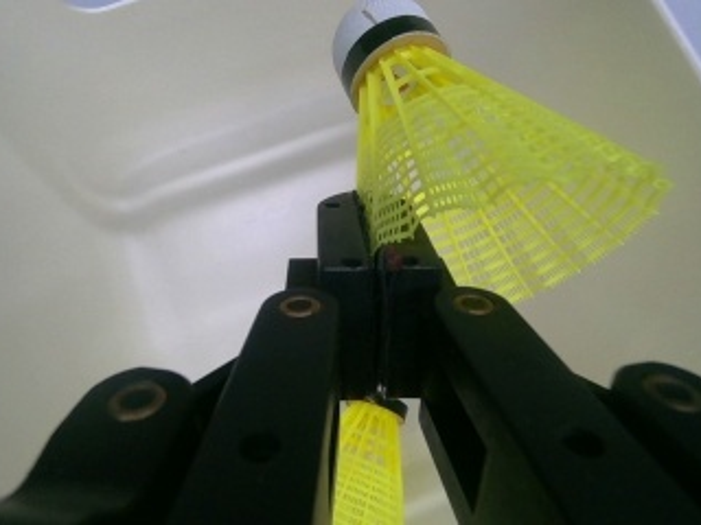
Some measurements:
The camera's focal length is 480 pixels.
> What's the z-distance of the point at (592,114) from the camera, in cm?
about 25.8 centimetres
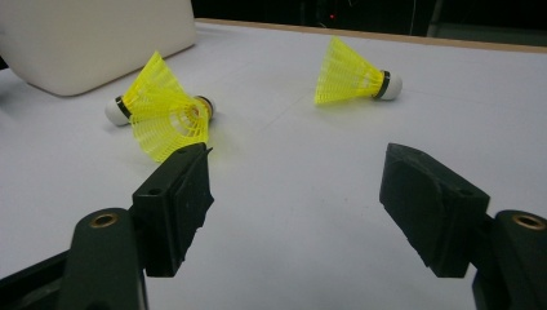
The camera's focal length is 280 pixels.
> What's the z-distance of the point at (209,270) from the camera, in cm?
about 15.3 centimetres
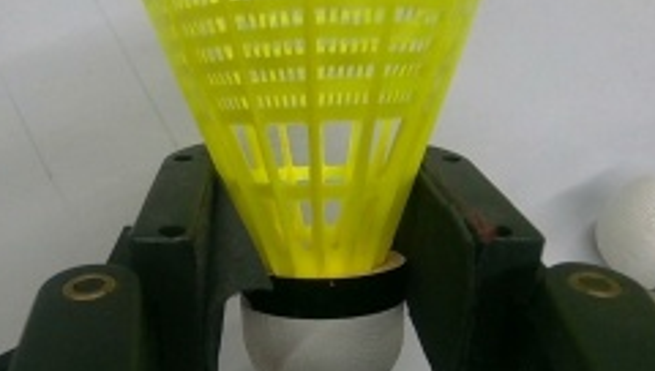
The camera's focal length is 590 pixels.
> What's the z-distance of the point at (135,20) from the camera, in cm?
about 15.5 centimetres
